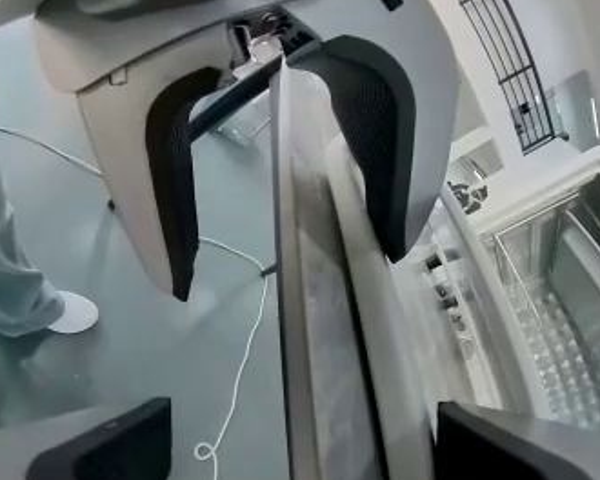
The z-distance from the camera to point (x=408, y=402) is 59 millimetres.
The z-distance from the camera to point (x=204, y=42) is 82 millimetres.
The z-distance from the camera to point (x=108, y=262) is 692 millimetres.
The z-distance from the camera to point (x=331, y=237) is 121 millimetres.
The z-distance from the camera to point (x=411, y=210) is 119 millimetres.
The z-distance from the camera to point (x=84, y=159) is 781 millimetres.
